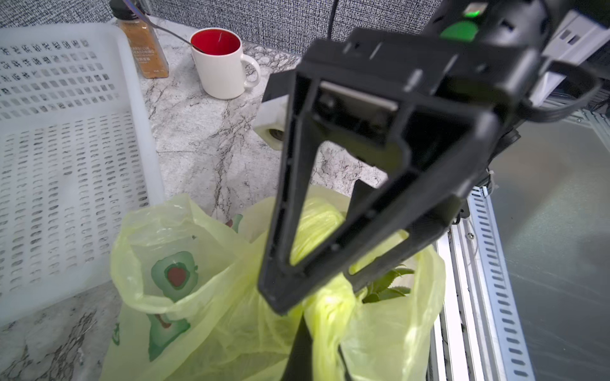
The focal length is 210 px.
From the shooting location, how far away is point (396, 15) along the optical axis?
1.614 ft

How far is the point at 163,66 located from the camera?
390 mm

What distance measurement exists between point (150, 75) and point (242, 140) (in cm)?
21.7

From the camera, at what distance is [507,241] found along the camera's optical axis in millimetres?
355

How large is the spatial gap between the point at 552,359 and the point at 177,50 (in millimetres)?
789

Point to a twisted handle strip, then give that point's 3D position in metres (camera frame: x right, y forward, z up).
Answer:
(326, 310), at (0.006, 0.078, -0.040)

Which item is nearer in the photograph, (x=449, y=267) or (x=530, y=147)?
(x=449, y=267)

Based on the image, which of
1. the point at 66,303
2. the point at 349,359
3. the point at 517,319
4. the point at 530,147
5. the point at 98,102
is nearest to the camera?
the point at 349,359

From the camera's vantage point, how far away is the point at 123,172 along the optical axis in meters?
0.300

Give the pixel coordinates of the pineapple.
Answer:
(389, 284)

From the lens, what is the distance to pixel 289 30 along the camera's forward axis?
1.756 feet

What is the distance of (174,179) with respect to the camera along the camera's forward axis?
0.310m

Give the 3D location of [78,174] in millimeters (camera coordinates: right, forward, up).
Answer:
(-316, 288, 24)

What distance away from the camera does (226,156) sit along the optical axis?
1.132 ft

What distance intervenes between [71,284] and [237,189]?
18.9cm

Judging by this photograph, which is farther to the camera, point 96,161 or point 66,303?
point 96,161

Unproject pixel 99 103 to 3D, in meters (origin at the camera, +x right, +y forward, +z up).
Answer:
(-0.337, 0.338, 0.134)

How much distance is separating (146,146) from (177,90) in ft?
0.786

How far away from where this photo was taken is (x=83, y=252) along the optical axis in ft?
0.808
